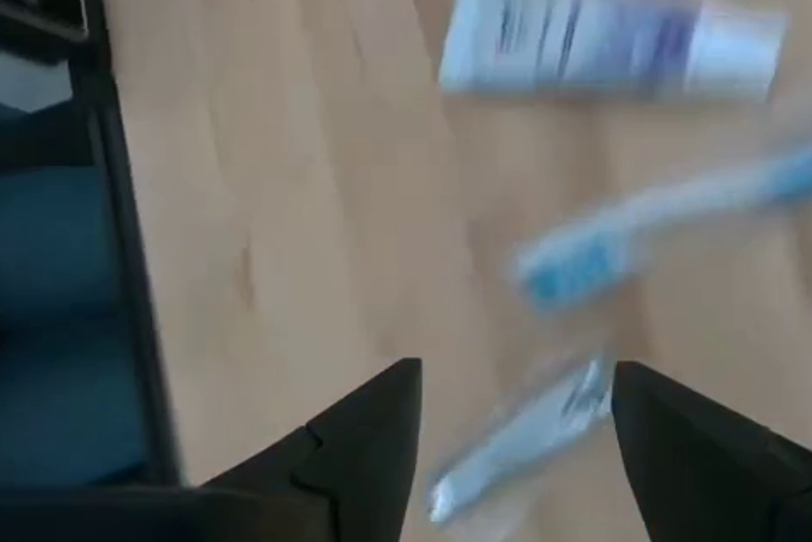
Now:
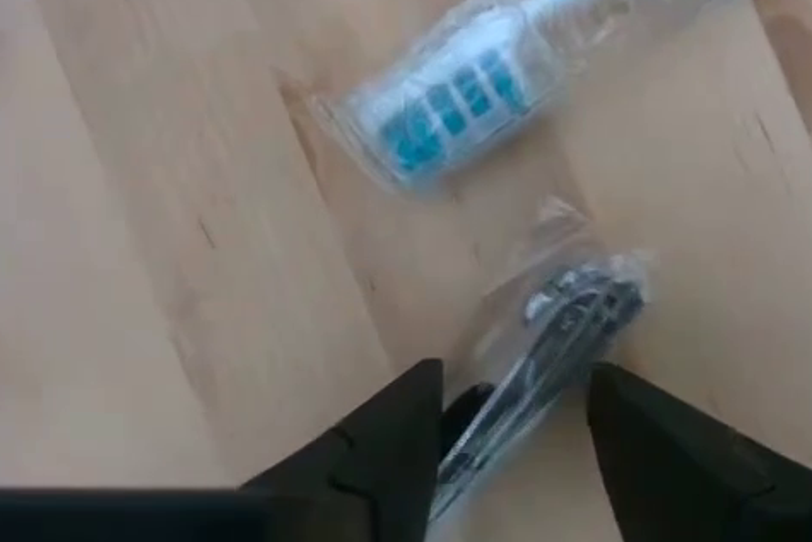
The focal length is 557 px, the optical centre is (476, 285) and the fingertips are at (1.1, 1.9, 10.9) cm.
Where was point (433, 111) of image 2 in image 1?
[562, 275]
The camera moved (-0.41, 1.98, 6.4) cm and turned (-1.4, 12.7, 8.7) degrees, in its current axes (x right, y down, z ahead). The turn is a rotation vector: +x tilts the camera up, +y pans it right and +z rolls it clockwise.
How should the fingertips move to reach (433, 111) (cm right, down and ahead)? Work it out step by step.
In image 1: (562, 275)
Lens distortion: small
With the camera's turn undone = (562, 275) rotated by (1.4, -12.7, -8.7) degrees = (435, 258)
Parallax in y = 258 - 111 = 147 px
Pixels from centre = 258 - 285 = -27 px
Depth = (focal length * move down - pixels from centre * move ahead) / parallax = (557 * 1.98 - (-27) * 6.4) / 147 = (1102.86 - (-172.8)) / 147 = 1275.66 / 147 = 8.7 cm
Right of the camera = (x - centre x) * depth / focal length = (433 - 476) * 8.7 / 557 = -0.7 cm
Down from the camera = (y - centre y) * depth / focal length = (111 - 285) * 8.7 / 557 = -2.7 cm
From the fingertips = (right, down, depth) - fingertips = (-0.7, -2.7, 8.7) - (1.1, 1.9, 10.9) = (-1.8, -4.6, -2.2) cm
Between the fingers? no
